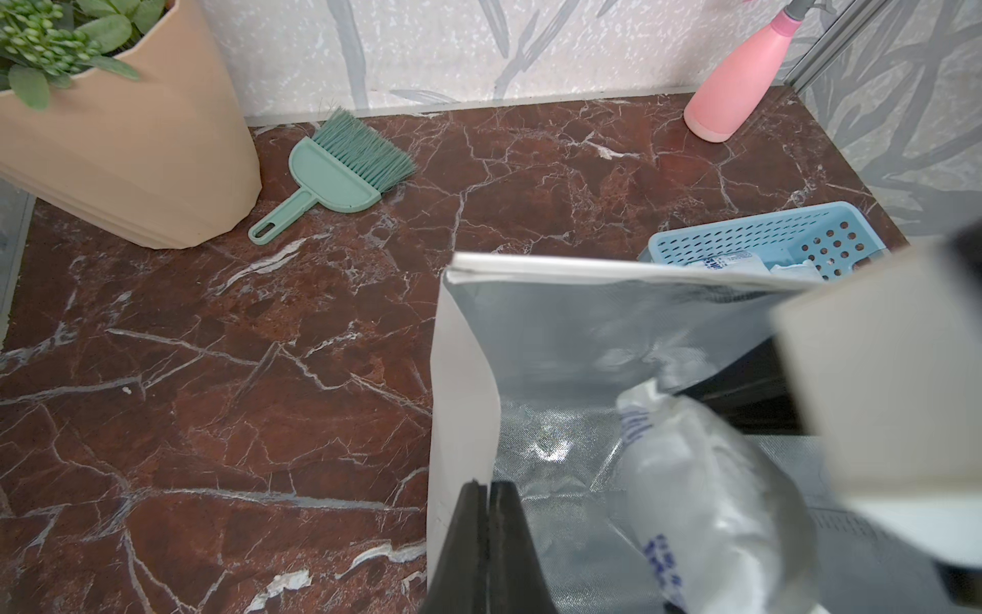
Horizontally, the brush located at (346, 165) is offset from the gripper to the left.
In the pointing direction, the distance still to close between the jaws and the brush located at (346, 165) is 384 millimeters.
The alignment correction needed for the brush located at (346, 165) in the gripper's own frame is 174 millimeters to the left and 41 millimeters up.
